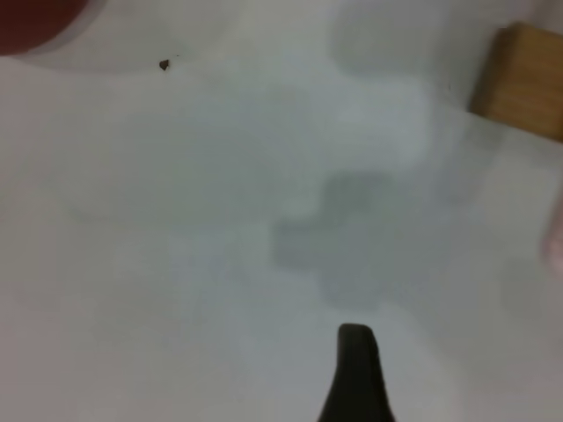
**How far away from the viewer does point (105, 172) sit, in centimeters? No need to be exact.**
The camera is 23cm from point (105, 172).

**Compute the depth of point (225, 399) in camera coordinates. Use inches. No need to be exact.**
About 10in.

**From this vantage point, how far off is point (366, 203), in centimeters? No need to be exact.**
Estimated at 22cm.

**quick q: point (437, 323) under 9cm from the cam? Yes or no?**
no

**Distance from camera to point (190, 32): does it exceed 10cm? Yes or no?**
yes

